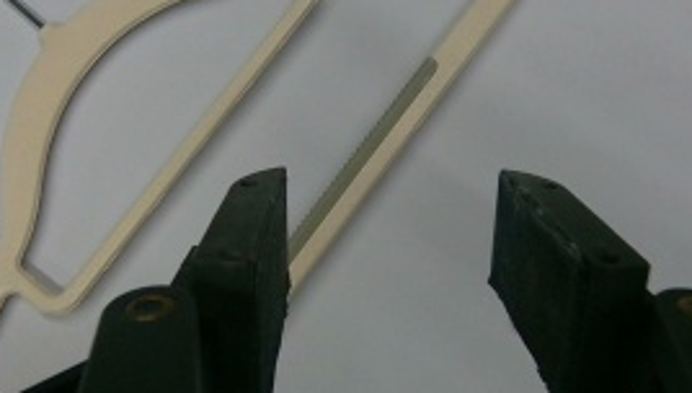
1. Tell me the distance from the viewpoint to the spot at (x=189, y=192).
20.5cm.
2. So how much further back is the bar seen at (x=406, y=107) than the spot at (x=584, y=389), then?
13.2cm.
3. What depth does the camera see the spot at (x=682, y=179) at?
20.9cm.
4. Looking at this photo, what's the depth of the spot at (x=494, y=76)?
21.2cm.
